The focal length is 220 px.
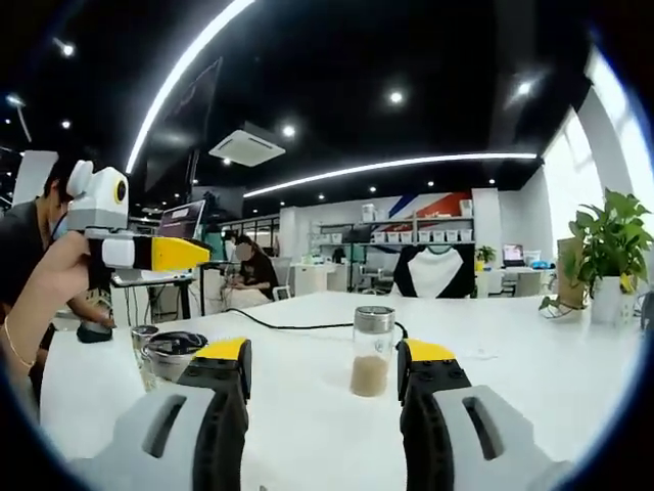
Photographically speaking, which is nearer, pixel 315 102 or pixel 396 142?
pixel 315 102

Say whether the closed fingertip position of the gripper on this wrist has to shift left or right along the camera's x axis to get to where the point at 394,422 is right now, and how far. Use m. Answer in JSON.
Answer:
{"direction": "right", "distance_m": 0.070}

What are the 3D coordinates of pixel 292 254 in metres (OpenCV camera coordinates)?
(-0.801, 0.229, 5.527)

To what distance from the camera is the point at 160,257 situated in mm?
125

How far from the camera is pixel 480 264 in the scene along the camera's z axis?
2.282 metres

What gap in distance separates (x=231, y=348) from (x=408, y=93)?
3.007m

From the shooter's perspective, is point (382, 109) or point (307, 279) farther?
point (307, 279)

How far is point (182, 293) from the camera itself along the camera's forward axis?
689mm

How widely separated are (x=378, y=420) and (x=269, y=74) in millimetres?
2760

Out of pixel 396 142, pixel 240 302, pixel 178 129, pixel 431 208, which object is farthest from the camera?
pixel 431 208

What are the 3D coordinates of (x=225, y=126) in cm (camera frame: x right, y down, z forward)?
(-149.4, -180.5, 266.3)

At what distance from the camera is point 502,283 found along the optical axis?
3.011 meters

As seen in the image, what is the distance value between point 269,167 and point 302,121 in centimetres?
169.5

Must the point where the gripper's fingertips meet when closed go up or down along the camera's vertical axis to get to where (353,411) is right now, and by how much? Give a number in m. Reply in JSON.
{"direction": "down", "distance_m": 0.149}

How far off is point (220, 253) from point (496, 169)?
5.372 m

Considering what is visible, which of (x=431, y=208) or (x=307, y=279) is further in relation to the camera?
(x=431, y=208)

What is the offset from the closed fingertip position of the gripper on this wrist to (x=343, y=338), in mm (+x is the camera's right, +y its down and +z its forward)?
(35, 161, 341)

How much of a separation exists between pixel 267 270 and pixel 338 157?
276.4cm

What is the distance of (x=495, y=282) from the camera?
3.115m

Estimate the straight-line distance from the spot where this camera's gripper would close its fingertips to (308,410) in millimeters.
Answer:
171

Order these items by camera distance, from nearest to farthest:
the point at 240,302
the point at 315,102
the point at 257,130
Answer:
1. the point at 240,302
2. the point at 315,102
3. the point at 257,130

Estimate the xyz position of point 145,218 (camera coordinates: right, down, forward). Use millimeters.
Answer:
(-5098, -770, 4573)

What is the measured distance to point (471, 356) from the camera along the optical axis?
29.9 cm

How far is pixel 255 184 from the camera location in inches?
198.71

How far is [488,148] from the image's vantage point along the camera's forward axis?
111.83 inches

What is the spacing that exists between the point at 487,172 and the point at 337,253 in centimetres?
431.8

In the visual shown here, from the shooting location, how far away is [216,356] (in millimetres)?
81
